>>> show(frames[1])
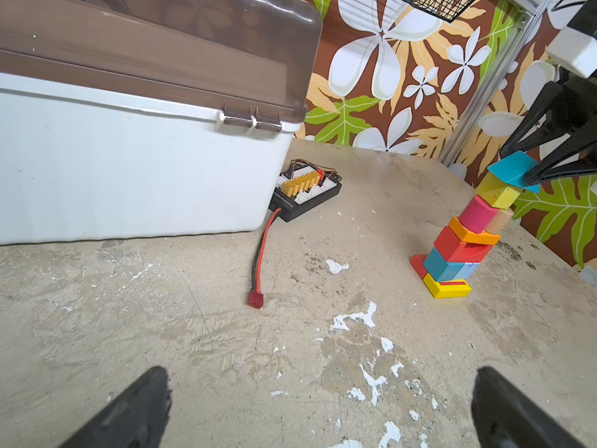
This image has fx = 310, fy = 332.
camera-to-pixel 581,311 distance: 465 millimetres
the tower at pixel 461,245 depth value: 346 millimetres
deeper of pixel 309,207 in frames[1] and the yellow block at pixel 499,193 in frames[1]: Pixel 309,207 in frames[1]
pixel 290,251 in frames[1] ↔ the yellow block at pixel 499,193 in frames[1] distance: 234 millimetres
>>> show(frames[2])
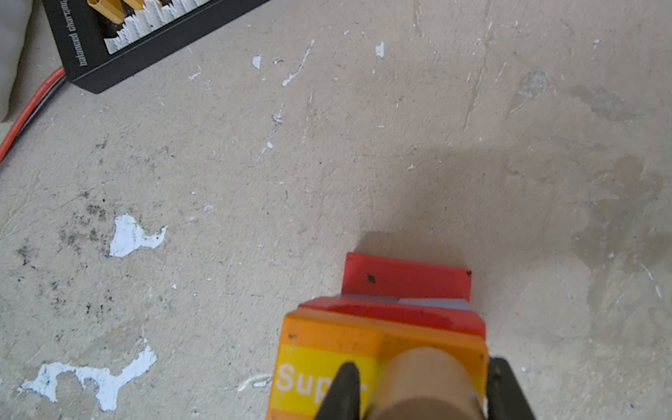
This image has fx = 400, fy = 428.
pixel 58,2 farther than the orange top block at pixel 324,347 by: 132 millimetres
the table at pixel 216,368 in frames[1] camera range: 237 millimetres
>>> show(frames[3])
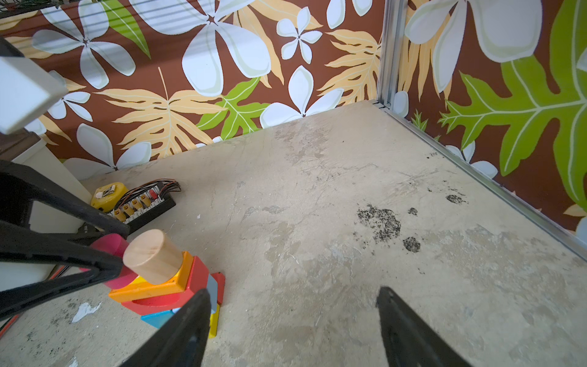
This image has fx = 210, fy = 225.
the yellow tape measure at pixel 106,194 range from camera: 385 millimetres
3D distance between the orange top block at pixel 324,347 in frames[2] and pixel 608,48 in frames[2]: 201 millimetres
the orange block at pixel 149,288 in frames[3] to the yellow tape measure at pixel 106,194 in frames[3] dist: 328 millimetres
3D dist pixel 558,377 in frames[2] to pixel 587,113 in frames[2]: 124 millimetres
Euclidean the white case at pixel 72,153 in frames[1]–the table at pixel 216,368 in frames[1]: 175 millimetres
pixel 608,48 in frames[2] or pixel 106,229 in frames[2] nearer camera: Pixel 608,48 in frames[2]
